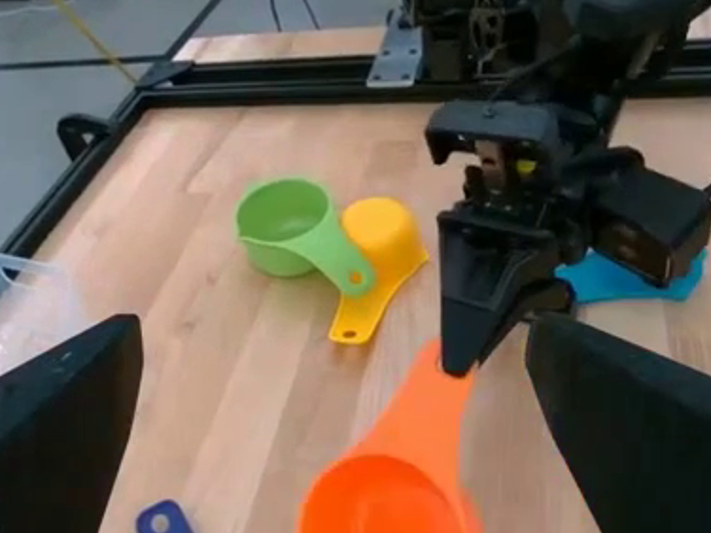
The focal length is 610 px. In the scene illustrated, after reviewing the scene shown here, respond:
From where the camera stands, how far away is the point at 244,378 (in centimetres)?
44.2

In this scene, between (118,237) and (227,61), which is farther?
(227,61)

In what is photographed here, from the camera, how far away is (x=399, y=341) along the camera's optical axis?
1.471 ft

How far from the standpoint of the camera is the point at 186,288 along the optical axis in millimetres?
513

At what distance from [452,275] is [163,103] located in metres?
0.545

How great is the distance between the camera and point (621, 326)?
0.435m

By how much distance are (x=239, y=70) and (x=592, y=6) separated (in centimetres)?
53.4

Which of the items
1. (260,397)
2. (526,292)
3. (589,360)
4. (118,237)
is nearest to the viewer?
(589,360)

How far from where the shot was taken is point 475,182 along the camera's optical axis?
30.2cm

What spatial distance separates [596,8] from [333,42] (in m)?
0.521

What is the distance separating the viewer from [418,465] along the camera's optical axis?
0.294 metres

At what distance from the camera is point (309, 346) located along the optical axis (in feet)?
1.495

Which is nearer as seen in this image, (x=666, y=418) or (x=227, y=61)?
(x=666, y=418)

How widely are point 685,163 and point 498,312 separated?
329 millimetres

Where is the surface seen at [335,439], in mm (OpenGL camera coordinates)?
(-14, -112, -402)

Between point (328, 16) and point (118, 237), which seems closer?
point (118, 237)

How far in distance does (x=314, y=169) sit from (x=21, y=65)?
3.096 m

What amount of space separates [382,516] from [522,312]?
0.126 m

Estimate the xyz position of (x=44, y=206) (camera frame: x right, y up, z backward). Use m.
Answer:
(-0.321, 0.061, -0.597)

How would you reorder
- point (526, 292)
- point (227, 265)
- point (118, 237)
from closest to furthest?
point (526, 292) → point (227, 265) → point (118, 237)

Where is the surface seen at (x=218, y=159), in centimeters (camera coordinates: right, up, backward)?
(-14.7, 11.4, -64.1)

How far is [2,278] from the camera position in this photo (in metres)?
0.472

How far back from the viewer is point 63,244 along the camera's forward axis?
577 millimetres
